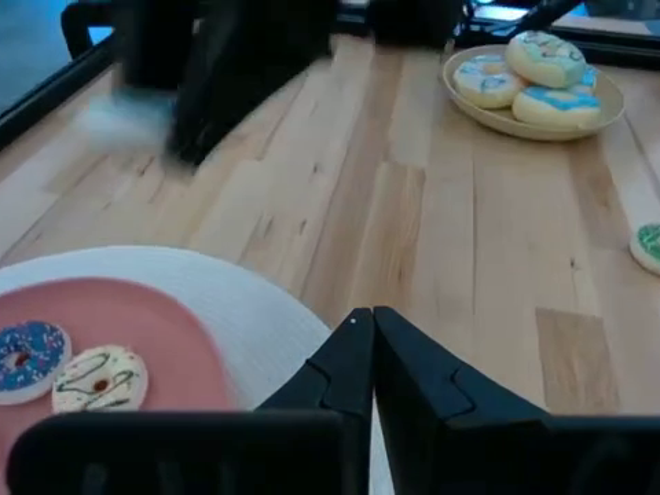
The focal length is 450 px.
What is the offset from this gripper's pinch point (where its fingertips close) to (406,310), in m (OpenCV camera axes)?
(0.043, 0.024, 0.205)

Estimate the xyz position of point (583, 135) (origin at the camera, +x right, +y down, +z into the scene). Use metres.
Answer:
(0.257, -0.114, 0.447)

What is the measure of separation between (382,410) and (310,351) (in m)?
0.202

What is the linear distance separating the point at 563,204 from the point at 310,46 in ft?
1.023

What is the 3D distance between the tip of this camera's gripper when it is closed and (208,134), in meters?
0.110

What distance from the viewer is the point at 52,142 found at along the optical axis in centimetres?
44.2

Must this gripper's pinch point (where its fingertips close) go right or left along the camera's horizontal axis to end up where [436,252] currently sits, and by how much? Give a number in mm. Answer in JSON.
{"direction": "right", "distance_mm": 73}

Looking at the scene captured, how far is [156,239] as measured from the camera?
354 millimetres

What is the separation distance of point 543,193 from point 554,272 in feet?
0.324

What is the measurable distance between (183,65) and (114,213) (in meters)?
0.223

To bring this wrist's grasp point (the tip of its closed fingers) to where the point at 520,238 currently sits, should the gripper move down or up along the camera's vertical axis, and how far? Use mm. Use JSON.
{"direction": "up", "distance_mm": 28}

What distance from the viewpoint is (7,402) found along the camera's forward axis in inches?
9.43

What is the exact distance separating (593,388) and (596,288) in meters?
0.088

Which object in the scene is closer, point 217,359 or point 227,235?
point 217,359

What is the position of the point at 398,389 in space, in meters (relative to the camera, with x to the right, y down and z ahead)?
(0.012, 0.025, 0.079)

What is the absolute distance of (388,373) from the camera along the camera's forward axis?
0.085 metres

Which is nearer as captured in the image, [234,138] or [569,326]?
[569,326]

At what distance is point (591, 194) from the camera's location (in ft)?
1.336

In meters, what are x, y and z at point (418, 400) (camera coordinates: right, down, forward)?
(0.013, 0.023, 0.067)

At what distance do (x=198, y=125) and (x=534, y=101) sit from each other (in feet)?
1.293

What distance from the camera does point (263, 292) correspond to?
1.048 feet

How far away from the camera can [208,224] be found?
368mm

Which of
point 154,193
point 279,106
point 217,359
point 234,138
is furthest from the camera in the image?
point 279,106

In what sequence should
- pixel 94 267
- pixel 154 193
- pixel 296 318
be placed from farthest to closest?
pixel 154 193, pixel 94 267, pixel 296 318

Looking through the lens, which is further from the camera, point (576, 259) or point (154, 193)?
point (154, 193)

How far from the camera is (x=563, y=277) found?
0.338 meters

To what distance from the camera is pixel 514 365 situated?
286 mm
